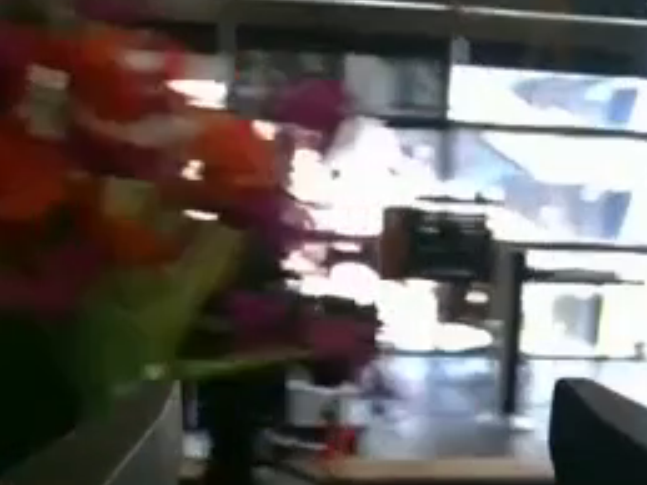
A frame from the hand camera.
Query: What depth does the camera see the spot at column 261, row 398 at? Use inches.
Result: 27.3 in
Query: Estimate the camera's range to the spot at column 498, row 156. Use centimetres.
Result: 481.3 cm
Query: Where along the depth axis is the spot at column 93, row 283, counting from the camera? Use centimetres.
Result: 28.4 cm
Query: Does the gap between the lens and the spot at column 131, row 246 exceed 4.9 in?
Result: yes
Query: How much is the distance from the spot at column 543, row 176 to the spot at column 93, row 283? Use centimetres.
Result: 477.9 cm
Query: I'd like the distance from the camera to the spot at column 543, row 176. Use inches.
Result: 190.6 in
